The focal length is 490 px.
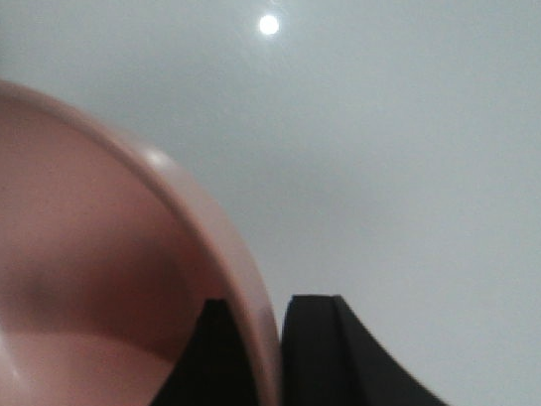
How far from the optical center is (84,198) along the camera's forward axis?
139 mm

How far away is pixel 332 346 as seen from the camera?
9.5 centimetres

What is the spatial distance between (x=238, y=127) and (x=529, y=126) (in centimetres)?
18.1

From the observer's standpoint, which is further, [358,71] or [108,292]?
[358,71]

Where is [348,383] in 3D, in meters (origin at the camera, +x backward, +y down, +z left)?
(-0.084, 0.031, -0.013)

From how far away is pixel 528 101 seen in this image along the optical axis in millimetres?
310

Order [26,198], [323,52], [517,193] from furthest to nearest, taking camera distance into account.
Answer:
[323,52], [517,193], [26,198]

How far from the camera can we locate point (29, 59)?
1.074 ft

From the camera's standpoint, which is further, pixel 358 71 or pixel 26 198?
pixel 358 71

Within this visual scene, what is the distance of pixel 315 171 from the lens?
304mm

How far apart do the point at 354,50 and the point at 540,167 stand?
13.6 centimetres

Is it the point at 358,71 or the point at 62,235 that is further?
the point at 358,71

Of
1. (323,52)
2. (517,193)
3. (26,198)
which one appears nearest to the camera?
(26,198)

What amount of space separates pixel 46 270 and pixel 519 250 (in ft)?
0.850

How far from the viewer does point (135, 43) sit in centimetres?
32.8

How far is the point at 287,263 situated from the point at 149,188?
0.166m

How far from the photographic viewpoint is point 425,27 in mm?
322

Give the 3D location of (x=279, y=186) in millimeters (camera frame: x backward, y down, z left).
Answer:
(-303, -11, -6)

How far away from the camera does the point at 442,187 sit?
0.301 metres

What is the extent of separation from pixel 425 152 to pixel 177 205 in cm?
15.7

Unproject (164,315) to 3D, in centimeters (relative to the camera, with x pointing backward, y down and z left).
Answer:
(-14.8, 3.4, 3.2)

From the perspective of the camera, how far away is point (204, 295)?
0.145 m

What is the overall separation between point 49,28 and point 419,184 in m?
0.266
